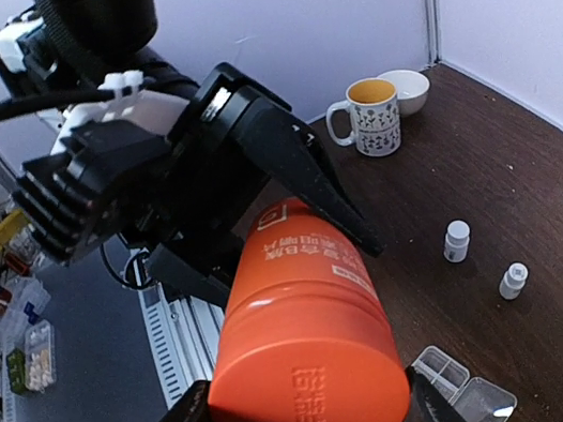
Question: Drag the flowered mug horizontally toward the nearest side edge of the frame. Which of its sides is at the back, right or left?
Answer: left

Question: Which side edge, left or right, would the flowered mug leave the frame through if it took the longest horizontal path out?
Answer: left

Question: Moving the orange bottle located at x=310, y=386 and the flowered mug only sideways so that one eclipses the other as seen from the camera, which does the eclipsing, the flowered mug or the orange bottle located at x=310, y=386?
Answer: the orange bottle

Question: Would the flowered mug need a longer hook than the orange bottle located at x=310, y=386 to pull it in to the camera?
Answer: yes

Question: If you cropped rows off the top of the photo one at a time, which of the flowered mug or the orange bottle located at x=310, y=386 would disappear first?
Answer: the flowered mug

